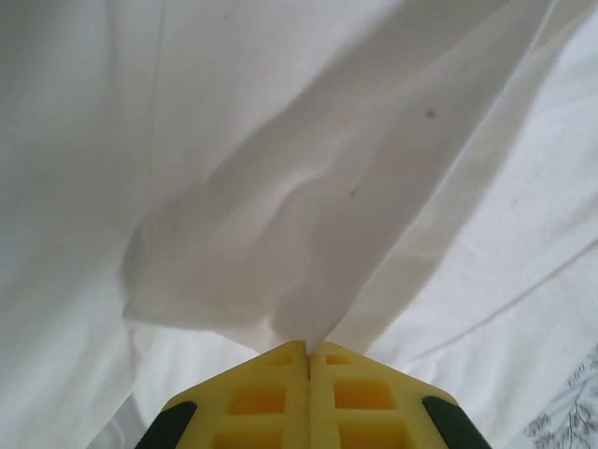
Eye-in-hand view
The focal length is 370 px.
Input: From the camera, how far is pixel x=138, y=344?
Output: That's 14.9cm.
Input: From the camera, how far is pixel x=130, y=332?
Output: That's 14.7cm.
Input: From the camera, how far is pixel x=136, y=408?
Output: That's 15.9cm.
